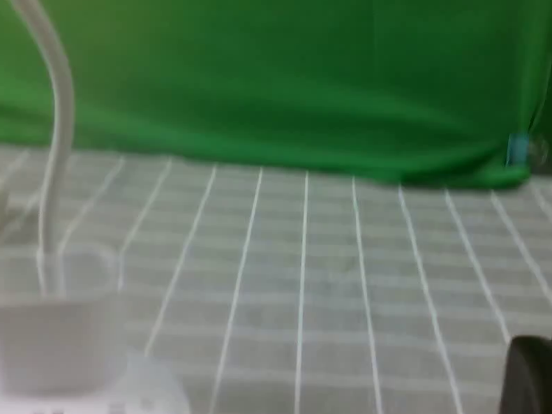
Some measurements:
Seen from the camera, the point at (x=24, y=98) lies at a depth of 69.0 cm.
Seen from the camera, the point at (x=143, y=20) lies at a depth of 64.3 cm.
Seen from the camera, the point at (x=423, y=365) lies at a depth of 39.3 cm.
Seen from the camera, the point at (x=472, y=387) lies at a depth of 37.6 cm.
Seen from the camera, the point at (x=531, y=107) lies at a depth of 63.3 cm.
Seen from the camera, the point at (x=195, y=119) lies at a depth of 68.1 cm.
